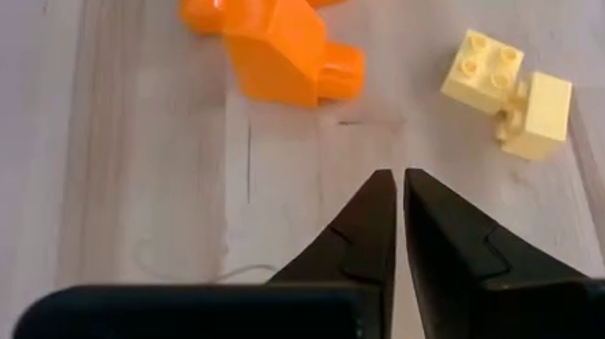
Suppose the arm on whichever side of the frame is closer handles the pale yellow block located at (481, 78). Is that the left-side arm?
no
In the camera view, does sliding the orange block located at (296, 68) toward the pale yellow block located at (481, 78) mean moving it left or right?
right
